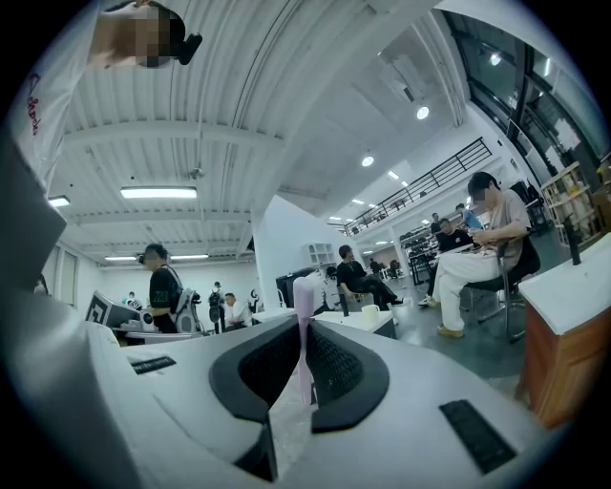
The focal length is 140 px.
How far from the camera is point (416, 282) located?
3111mm

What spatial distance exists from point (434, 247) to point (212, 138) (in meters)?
6.803

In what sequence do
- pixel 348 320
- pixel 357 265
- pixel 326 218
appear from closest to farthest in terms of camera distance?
pixel 348 320, pixel 357 265, pixel 326 218

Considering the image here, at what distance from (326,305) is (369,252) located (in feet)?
16.513

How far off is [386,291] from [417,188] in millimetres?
5730

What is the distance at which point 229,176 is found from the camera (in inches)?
76.67

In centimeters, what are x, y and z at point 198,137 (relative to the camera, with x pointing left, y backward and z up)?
(110.0, -106.0, 108.2)

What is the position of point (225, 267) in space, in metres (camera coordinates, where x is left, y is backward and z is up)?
(2.776, -4.564, -0.844)

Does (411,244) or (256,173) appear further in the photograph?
(411,244)

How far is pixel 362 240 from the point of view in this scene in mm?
6645

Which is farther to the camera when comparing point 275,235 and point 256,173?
point 275,235

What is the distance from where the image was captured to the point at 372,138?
4799mm

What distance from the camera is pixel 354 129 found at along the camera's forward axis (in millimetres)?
4418

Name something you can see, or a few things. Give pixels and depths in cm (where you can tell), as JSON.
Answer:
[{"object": "pink toothbrush", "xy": [303, 329]}, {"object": "pale cup", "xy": [369, 312], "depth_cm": 67.9}]

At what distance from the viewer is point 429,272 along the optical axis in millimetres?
2943

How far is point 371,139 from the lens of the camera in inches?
192.96

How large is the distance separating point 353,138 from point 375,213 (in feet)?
11.823

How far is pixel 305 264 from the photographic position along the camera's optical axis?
367.0cm
